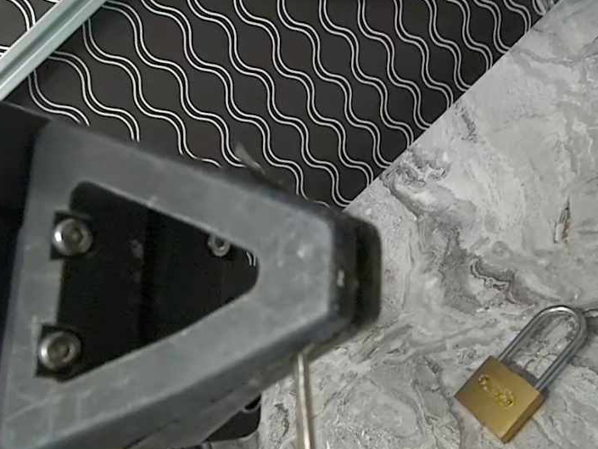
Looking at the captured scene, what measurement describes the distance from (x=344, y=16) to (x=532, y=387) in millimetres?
522

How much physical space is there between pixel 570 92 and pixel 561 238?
0.692 ft

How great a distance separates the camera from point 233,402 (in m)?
0.11

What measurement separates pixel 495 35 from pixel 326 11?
280 millimetres

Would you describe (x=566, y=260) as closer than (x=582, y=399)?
No

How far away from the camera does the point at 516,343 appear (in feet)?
1.55

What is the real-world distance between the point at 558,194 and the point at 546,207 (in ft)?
0.06

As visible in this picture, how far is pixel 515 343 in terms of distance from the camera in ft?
1.56

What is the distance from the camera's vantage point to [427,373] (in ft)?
1.69

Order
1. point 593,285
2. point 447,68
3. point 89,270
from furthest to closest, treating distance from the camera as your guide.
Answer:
point 447,68, point 593,285, point 89,270

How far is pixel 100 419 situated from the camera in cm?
10.3

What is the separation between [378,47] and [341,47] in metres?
0.06

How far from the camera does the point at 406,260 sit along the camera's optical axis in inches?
24.91

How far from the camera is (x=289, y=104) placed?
0.78m

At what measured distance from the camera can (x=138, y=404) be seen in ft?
0.33

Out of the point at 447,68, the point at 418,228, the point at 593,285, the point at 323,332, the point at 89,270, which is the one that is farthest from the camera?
the point at 447,68

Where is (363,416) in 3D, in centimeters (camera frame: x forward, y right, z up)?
(52.6, 6.0, -16.8)

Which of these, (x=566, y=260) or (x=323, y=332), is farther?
(x=566, y=260)

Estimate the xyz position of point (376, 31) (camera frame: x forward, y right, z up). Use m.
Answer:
(0.789, 0.108, 0.249)

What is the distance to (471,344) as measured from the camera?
1.655ft

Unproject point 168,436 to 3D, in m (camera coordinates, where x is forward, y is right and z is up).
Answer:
(0.125, -0.029, -0.044)

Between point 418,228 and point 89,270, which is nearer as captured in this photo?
point 89,270

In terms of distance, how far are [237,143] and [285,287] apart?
2.295 ft
